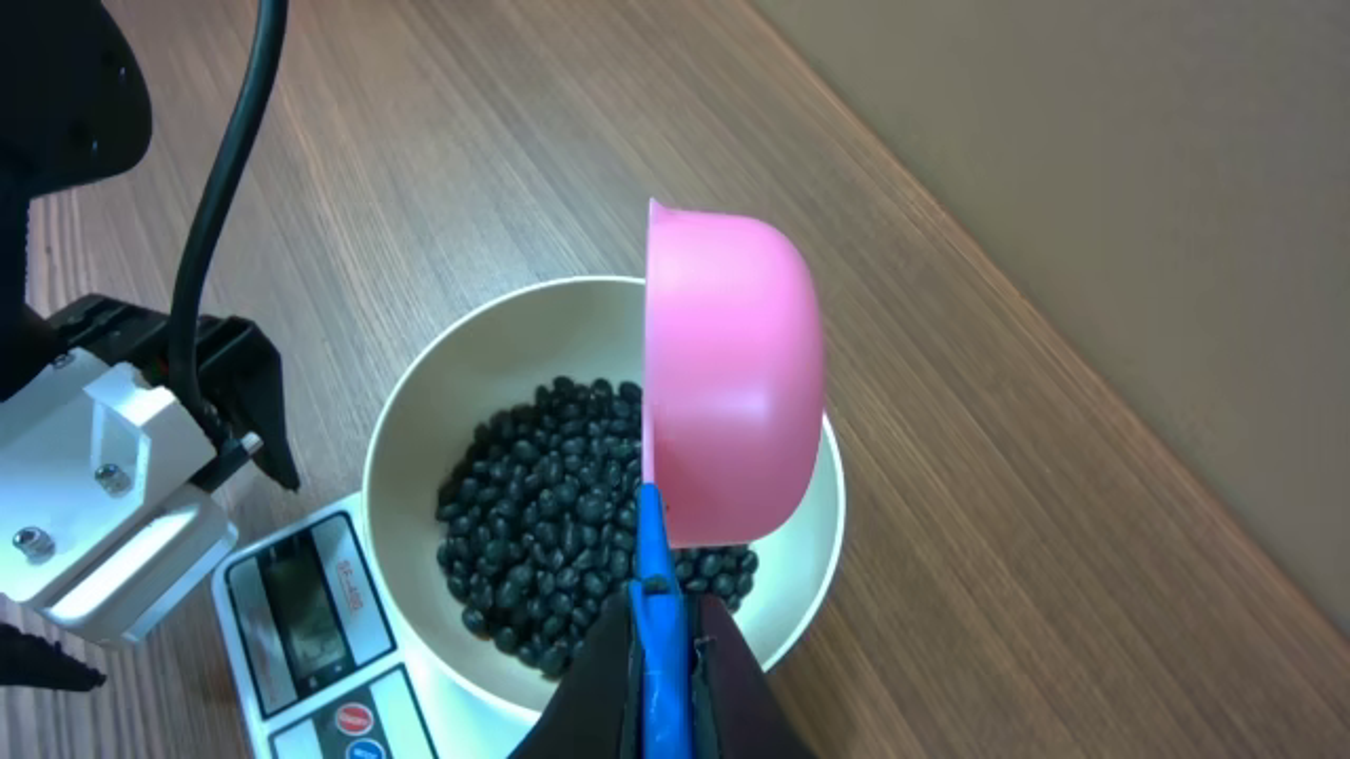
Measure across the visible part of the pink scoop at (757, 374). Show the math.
True size: about 3.2 cm
Opposite edges: (646, 374), (823, 374)
Apparent size = 823 - 646 = 177 px
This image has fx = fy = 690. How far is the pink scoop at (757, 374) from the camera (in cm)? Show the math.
Distance from the camera = focal length * true size / apparent size = 690 * 3.2 / 177 = 12.5 cm
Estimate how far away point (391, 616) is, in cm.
28.1
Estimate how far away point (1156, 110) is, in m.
0.340
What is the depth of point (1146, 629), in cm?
33.8
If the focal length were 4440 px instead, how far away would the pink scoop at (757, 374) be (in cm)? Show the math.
Distance from the camera = focal length * true size / apparent size = 4440 * 3.2 / 177 = 80.3 cm
